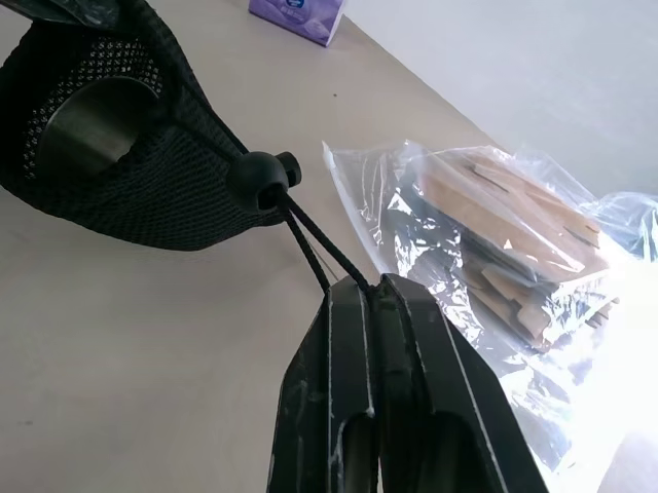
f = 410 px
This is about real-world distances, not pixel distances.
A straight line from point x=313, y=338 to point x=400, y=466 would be 0.9 inches long.
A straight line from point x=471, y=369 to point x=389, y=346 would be 0.5 inches long.
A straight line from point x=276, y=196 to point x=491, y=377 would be 3.3 inches long.
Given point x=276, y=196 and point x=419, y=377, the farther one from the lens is point x=276, y=196.
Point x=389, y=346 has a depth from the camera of 2.7 inches.
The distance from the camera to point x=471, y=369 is 2.5 inches.
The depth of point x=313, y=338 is 2.8 inches.
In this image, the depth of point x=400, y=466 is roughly 2.4 inches.
